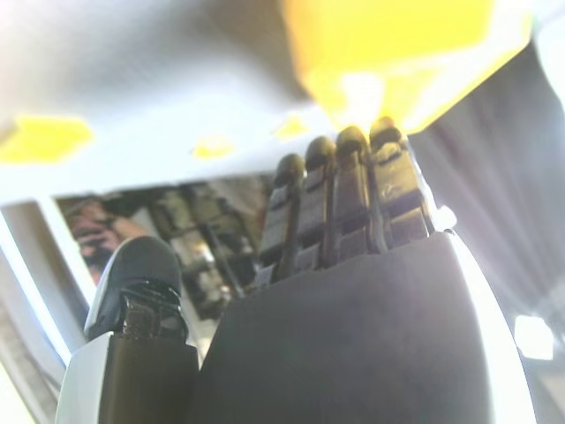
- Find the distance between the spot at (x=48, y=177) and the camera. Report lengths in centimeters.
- Approximately 21.6 centimeters
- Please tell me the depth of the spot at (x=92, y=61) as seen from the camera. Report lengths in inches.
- Approximately 5.4 inches
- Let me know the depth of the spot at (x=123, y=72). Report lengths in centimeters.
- Approximately 15.4 centimeters
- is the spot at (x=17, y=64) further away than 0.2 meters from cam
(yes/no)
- No
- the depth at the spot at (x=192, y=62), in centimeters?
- Approximately 17.3 centimeters
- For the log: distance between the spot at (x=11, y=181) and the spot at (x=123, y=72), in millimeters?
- Approximately 125 millimeters
